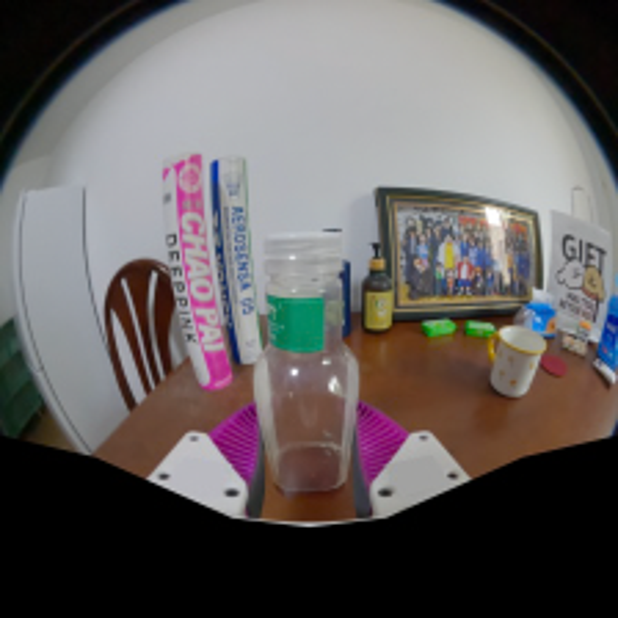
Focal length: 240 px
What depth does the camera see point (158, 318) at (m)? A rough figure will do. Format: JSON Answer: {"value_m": 0.63}
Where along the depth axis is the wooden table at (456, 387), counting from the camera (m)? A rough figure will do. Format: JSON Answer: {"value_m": 0.32}
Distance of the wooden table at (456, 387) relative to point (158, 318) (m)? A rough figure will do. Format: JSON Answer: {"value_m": 0.77}
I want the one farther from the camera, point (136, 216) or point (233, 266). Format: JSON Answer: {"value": "point (136, 216)"}
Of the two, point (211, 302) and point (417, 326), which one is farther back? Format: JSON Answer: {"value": "point (417, 326)"}
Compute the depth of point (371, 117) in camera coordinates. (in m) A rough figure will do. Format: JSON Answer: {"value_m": 0.51}
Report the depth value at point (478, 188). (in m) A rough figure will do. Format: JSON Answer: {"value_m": 0.53}
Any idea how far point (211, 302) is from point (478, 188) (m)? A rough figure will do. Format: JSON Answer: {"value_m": 0.77}
